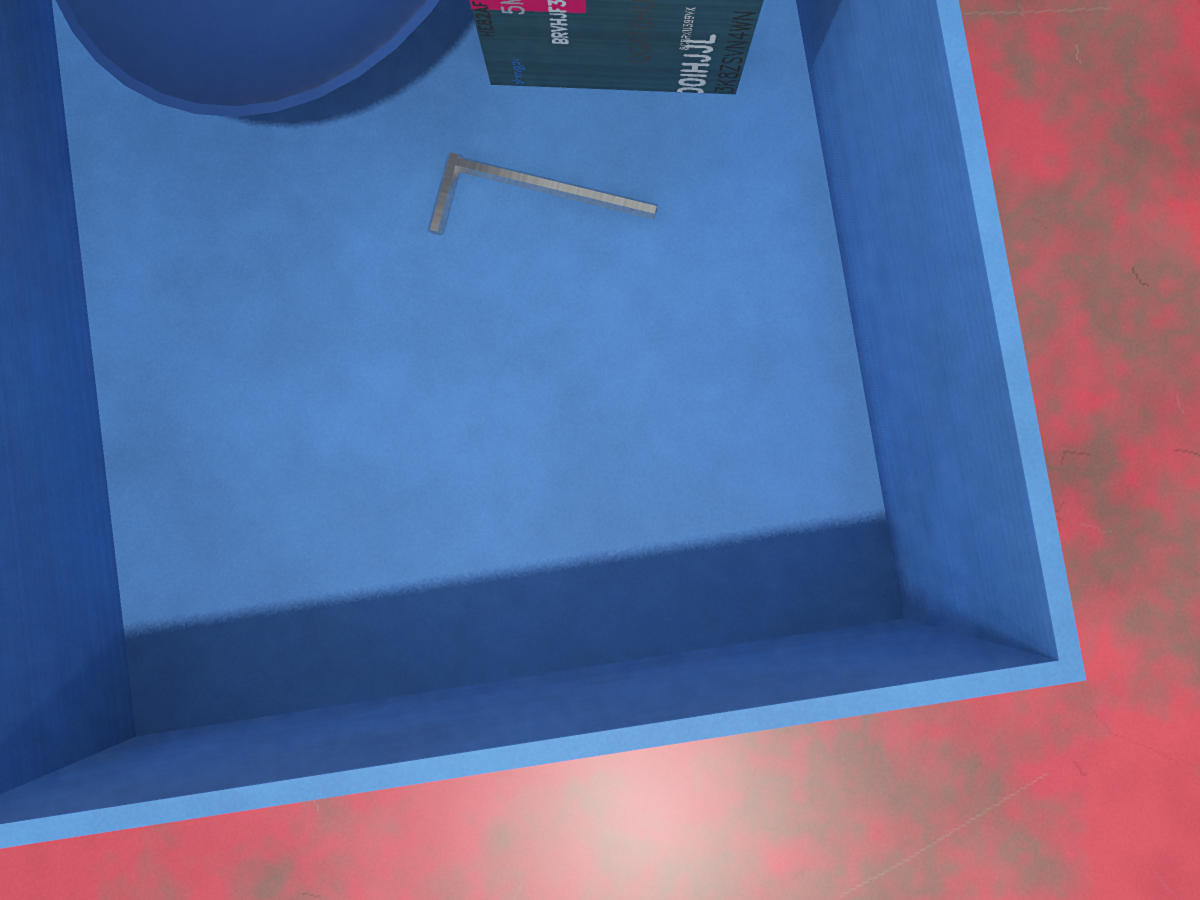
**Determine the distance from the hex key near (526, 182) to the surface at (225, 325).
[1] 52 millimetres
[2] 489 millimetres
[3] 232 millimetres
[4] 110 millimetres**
[4] 110 millimetres

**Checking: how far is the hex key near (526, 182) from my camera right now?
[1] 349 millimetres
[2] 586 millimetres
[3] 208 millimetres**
[1] 349 millimetres

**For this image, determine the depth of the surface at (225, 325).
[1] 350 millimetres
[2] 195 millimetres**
[1] 350 millimetres

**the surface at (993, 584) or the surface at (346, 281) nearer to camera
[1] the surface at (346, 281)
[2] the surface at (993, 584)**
[2] the surface at (993, 584)

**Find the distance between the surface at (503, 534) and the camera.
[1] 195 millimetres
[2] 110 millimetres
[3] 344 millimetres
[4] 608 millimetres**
[3] 344 millimetres

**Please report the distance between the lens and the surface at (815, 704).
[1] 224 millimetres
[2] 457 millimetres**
[1] 224 millimetres

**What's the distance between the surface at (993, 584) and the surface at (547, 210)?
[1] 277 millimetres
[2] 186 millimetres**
[2] 186 millimetres

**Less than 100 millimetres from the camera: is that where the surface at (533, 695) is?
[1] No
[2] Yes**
[1] No

